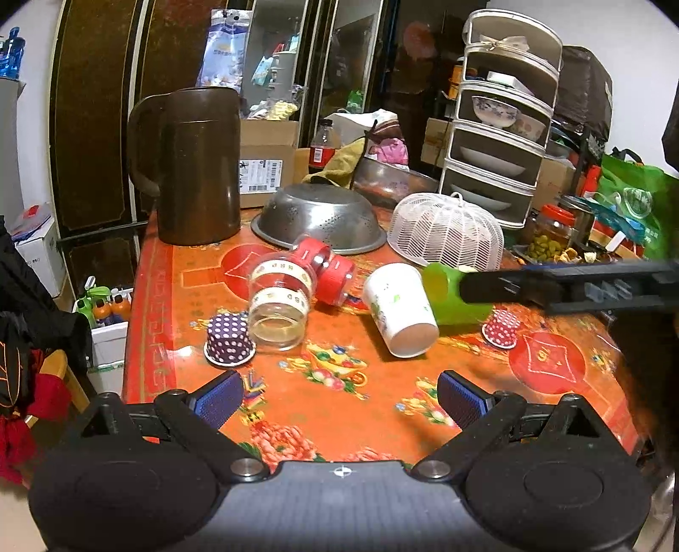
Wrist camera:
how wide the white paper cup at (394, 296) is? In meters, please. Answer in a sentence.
The estimated width of the white paper cup at (394, 296) is 0.06 m.
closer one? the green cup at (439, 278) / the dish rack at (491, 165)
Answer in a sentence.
Between the green cup at (439, 278) and the dish rack at (491, 165), the lens is nearest to the green cup.
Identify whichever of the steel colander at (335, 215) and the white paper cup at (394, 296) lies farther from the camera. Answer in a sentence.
In this photo, of the steel colander at (335, 215) and the white paper cup at (394, 296), the more distant one is the steel colander.
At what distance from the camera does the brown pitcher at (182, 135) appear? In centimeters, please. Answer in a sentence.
The distance from the camera to the brown pitcher at (182, 135) is 38 cm.
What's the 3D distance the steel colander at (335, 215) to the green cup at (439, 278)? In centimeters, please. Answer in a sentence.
Measured point to point, the steel colander at (335, 215) and the green cup at (439, 278) are 23 cm apart.
